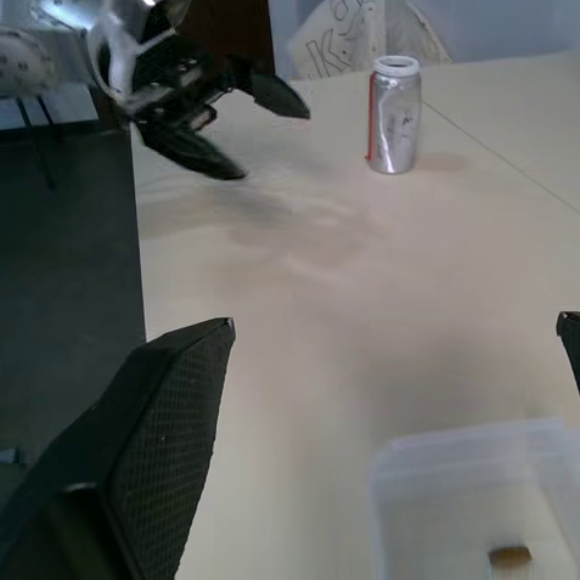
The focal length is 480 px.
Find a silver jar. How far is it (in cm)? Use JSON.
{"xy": [395, 80], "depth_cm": 45.1}
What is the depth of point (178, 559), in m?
0.071
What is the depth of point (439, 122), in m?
0.623
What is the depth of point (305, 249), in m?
0.407
